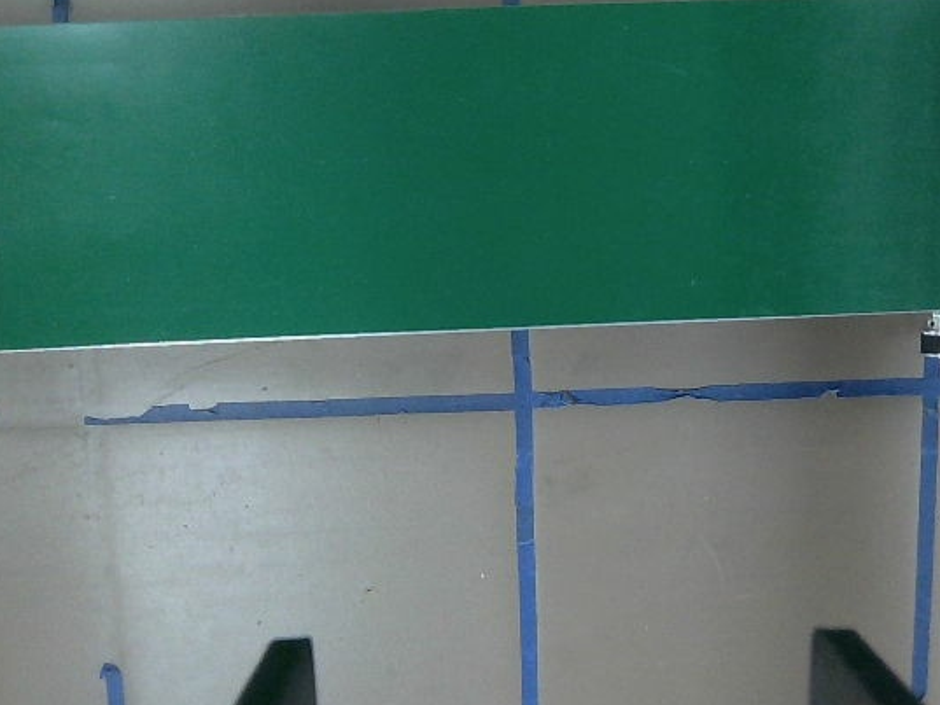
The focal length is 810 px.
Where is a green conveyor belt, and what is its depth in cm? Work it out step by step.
Pixel: (795, 156)
Endpoints: (487, 10), (499, 325)
Span in pixels = √((499 − 487)² + (325 − 10)²) = 315 px
True span ≈ 14.7 cm
Depth = focal length × true span ÷ span in pixels = 810 × 14.7 ÷ 315 = 37.8 cm
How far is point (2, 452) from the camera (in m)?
0.466
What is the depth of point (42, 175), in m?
0.384
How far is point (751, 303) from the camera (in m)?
0.392
